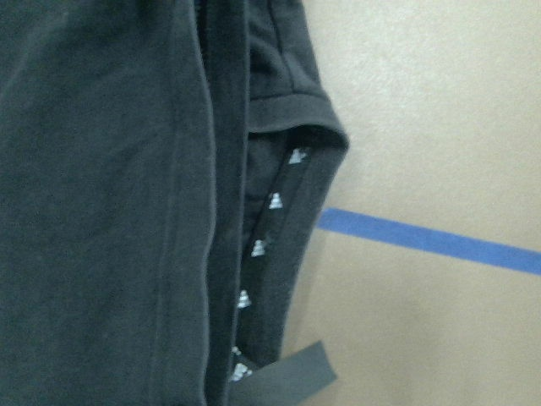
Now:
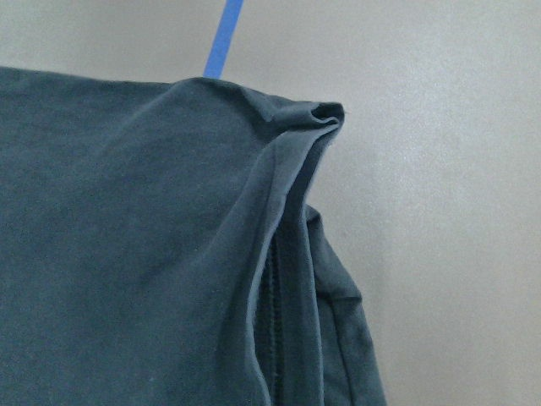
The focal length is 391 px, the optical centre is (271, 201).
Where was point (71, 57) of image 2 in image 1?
out of view
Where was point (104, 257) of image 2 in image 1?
out of view
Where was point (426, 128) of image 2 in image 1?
out of view
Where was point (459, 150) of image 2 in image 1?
out of view
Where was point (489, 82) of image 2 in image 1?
out of view
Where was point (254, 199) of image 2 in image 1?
out of view
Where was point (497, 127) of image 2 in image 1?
out of view
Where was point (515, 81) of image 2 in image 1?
out of view
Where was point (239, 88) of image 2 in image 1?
out of view
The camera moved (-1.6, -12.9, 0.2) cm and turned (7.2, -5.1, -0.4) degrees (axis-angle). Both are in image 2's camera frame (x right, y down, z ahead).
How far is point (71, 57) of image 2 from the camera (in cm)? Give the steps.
In image 1: out of view, so can't triangulate
Estimated depth: about 22.0 cm
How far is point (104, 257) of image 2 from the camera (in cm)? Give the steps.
In image 1: out of view, so can't triangulate
Estimated depth: about 17.8 cm
